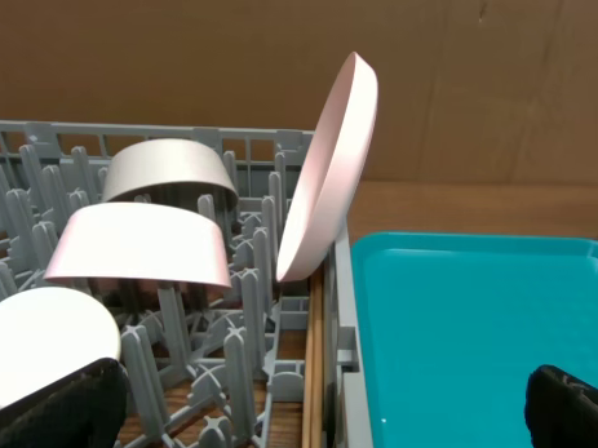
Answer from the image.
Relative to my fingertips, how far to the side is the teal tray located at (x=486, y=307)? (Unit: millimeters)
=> 142 millimeters right
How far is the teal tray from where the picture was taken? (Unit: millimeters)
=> roughly 374 millimeters
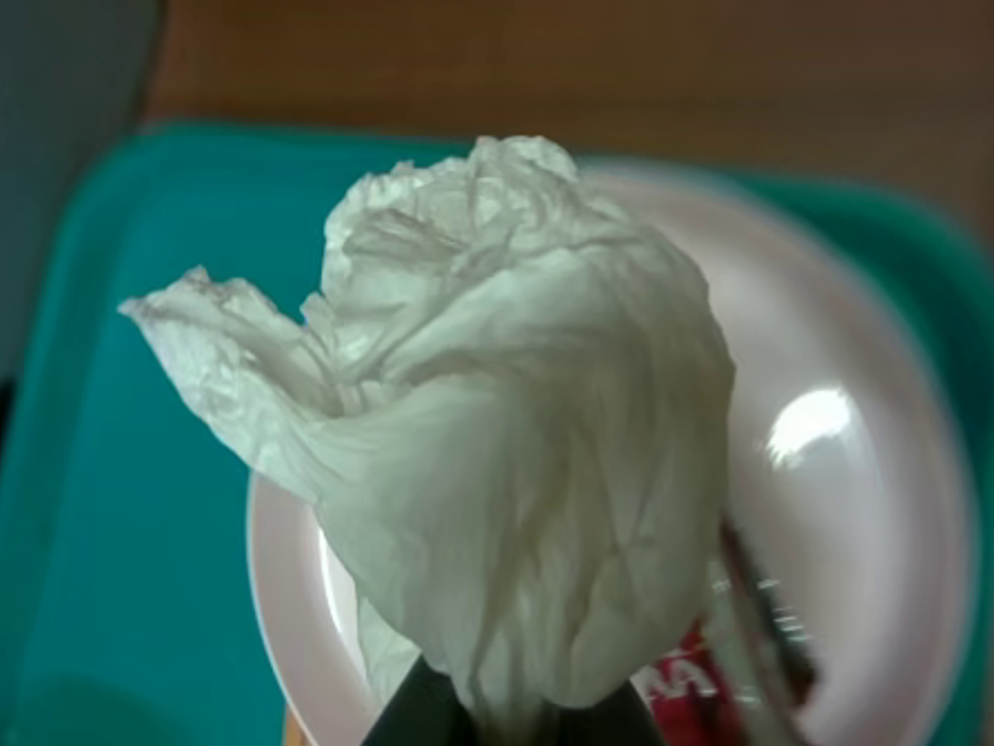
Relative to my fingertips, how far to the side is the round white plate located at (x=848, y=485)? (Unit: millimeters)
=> 80 millimeters right
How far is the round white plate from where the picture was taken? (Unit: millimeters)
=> roughly 174 millimeters
